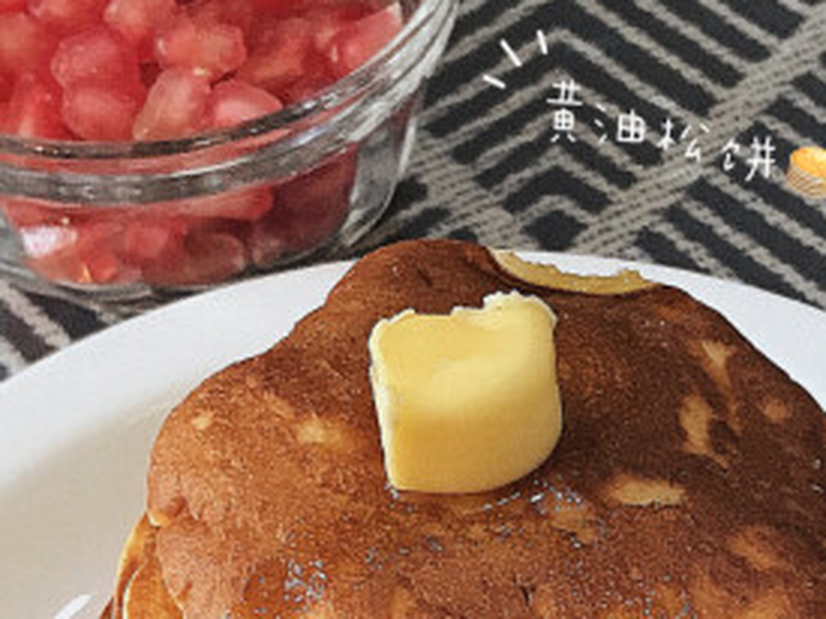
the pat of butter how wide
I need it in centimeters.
3.0 centimeters
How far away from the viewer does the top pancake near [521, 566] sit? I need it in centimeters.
43.3 centimeters
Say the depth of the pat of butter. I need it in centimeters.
42.5 centimeters
